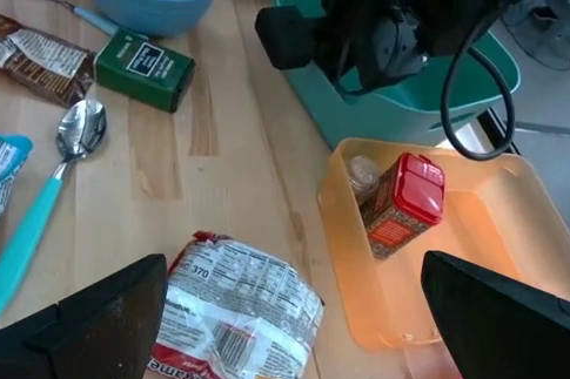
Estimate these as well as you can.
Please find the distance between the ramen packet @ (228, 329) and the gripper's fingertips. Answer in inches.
6.6in.
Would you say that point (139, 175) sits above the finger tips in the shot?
Yes.
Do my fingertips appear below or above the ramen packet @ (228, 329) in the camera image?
Above.
